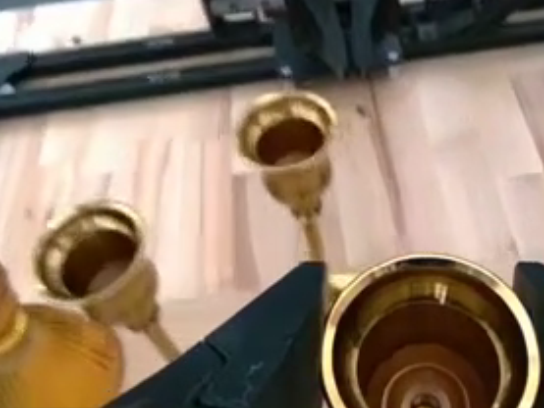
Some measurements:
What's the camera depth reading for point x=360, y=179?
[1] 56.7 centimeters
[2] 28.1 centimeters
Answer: 1
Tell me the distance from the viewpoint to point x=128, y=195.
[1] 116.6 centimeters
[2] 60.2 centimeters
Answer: 2
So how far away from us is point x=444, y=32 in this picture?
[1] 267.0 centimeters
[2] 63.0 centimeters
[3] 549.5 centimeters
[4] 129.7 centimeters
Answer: 2
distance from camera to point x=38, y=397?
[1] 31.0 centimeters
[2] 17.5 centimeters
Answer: 1
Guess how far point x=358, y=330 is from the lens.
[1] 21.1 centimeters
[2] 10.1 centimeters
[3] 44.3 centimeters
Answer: 2
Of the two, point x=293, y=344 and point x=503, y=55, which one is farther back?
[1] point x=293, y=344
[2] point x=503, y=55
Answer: 2
